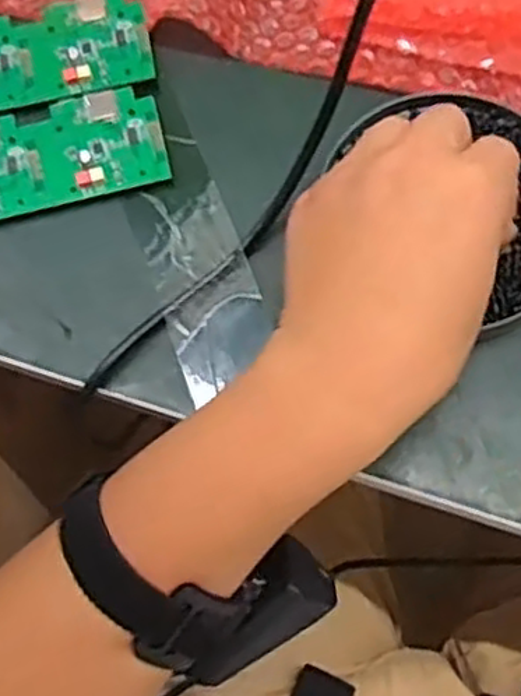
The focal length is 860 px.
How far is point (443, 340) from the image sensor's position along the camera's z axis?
0.303 metres

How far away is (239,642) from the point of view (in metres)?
0.355

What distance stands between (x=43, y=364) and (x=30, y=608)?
0.106 m

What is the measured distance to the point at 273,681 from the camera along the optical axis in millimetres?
492

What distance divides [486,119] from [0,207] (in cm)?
22.9

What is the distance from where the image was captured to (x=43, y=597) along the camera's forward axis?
1.231 ft

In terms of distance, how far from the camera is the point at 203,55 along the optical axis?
433 mm

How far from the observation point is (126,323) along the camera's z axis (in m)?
0.386

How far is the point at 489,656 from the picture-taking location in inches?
21.16

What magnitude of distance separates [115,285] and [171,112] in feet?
0.306

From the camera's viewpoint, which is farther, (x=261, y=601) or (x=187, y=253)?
(x=187, y=253)

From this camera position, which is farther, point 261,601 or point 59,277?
point 59,277

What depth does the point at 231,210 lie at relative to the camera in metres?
0.401

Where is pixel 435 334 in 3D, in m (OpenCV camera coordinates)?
(0.060, -0.005, 0.298)

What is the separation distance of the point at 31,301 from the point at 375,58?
0.203m

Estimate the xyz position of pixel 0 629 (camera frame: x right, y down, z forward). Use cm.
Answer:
(-10.8, 11.7, 36.1)

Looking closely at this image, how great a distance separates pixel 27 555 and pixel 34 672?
0.052 metres

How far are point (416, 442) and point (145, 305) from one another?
0.134 m

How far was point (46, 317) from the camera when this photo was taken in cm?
39.6

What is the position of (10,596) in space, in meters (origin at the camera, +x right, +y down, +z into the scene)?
(-0.108, 0.107, 0.373)
